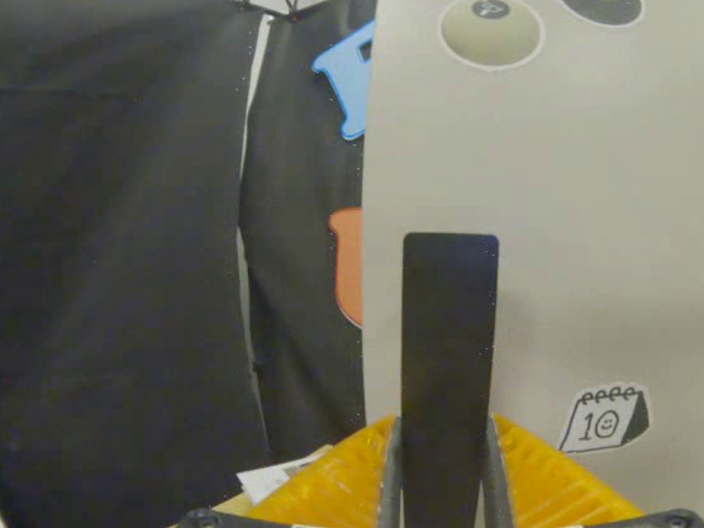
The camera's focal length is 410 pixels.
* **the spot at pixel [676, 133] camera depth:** 13 centimeters
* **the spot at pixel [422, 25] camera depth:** 15 centimeters
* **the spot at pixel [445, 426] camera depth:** 13 centimeters
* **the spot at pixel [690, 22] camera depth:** 11 centimeters
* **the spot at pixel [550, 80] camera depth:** 14 centimeters
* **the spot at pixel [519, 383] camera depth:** 16 centimeters
